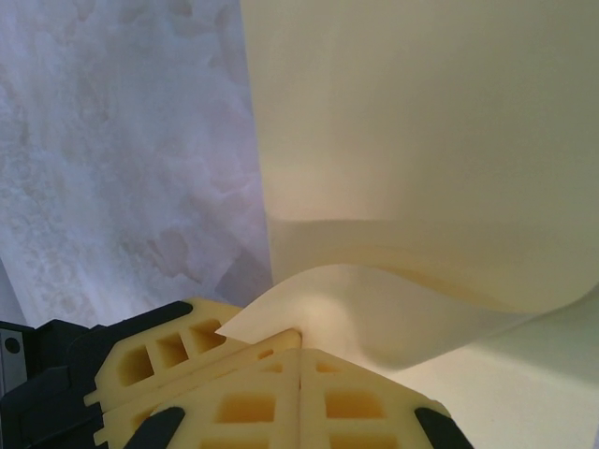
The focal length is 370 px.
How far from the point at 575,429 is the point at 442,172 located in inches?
2.59

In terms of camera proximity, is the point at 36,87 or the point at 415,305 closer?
the point at 415,305

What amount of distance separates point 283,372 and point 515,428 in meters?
0.063

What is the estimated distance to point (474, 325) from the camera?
8.8cm

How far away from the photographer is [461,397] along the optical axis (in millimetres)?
99

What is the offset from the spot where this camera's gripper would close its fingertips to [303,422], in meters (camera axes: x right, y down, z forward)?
(0.000, -0.004, -0.034)

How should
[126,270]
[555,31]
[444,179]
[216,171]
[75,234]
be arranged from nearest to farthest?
[555,31] < [444,179] < [216,171] < [126,270] < [75,234]

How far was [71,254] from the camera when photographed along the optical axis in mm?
293

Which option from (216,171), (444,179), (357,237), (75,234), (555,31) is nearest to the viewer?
(555,31)

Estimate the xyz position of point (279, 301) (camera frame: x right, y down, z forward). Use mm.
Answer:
(-6, 23, 114)

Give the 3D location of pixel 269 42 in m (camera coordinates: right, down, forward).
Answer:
(-0.009, -0.053, 0.104)

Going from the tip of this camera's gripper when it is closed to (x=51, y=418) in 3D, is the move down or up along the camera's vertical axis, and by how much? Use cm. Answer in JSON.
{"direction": "down", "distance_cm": 1.8}

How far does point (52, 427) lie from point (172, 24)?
132 mm

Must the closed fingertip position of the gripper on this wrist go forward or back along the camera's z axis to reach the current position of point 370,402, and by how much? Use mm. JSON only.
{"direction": "back", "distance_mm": 23}

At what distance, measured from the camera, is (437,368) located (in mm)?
100

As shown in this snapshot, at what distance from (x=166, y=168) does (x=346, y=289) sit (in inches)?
3.92

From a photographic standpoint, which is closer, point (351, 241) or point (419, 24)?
point (419, 24)

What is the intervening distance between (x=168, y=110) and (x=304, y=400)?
0.123 m

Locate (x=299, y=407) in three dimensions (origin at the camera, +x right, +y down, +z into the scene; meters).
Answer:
(0.000, 0.031, 0.063)

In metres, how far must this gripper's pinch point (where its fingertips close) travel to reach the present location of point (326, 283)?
0.026

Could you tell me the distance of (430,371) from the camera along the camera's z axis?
4.00 inches

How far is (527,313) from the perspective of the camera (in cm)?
8.2

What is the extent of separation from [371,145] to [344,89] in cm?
1.6

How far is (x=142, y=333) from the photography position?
0.382ft

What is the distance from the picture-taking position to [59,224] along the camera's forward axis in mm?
289

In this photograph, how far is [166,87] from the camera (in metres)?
0.142

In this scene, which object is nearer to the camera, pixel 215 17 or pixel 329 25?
pixel 329 25
